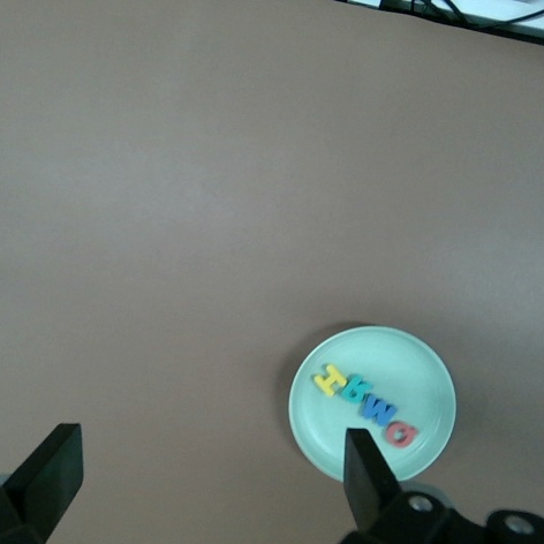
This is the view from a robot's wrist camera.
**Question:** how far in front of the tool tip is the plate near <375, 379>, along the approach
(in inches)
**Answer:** 15.2 inches

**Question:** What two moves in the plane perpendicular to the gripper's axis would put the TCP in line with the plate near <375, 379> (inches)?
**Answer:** right 6.9 inches and down 3.7 inches

